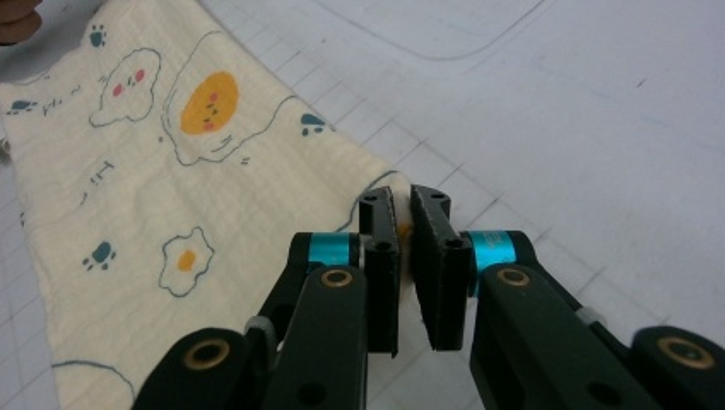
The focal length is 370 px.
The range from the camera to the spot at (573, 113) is 140 millimetres.
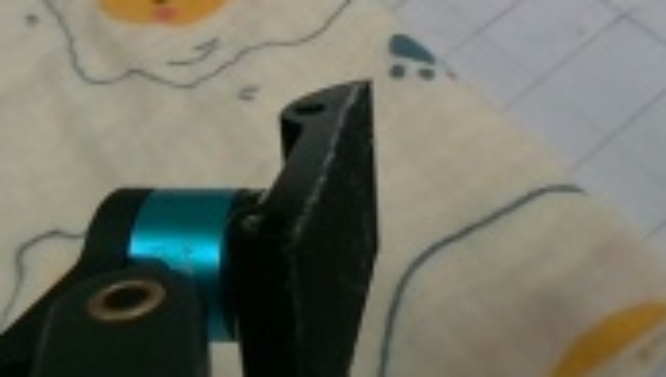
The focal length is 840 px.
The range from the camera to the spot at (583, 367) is 130 millimetres.
